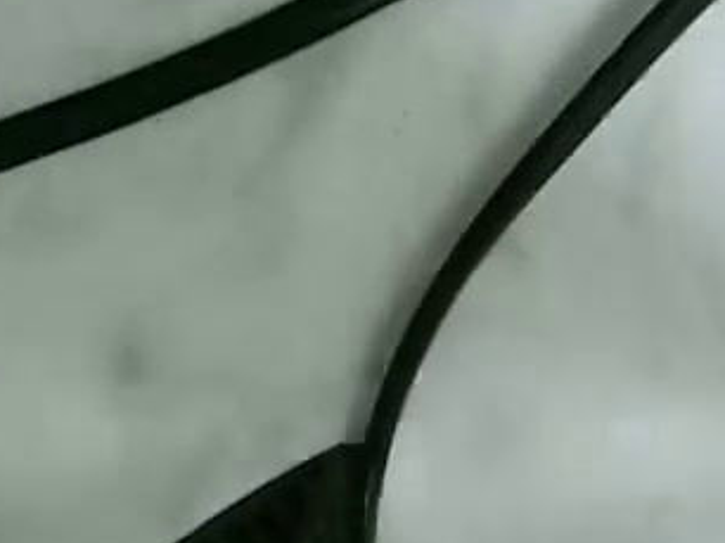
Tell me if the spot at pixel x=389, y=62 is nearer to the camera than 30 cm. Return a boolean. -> true
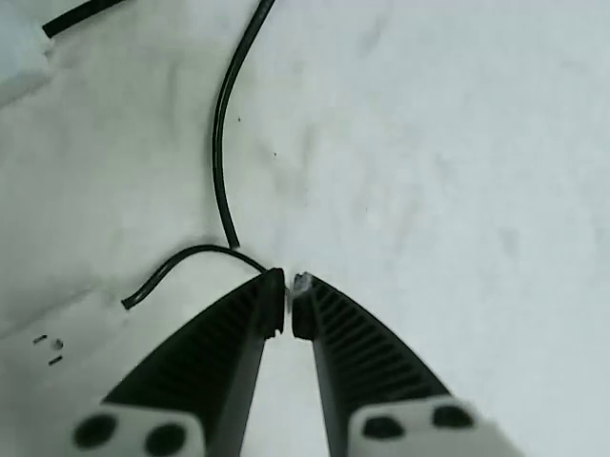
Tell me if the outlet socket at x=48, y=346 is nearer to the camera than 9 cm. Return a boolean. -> false
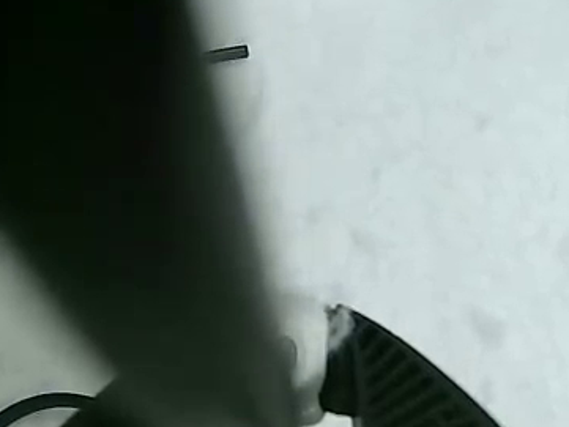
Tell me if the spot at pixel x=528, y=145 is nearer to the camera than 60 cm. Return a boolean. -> true
